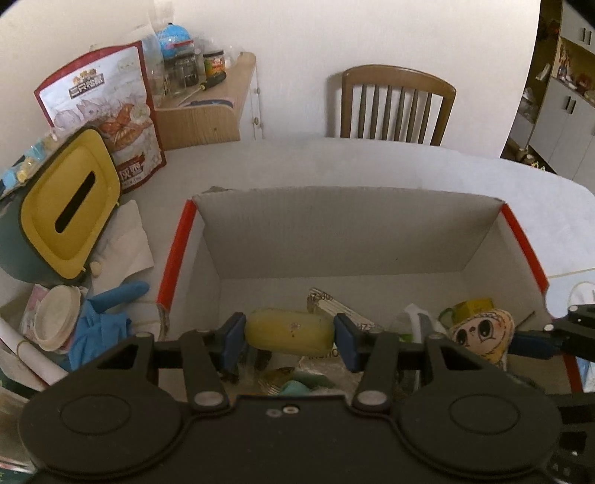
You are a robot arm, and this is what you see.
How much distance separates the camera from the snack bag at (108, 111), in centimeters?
28.5 cm from the camera.
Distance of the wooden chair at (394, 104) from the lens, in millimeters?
It's roughly 901 mm from the lens.
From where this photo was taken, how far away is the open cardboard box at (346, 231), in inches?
9.1 in or so.
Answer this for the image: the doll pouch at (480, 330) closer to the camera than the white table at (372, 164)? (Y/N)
Y
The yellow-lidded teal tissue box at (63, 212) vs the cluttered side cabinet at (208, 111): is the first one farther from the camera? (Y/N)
N
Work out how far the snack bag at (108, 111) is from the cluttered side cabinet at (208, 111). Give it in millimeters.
Somewhere around 184 mm.
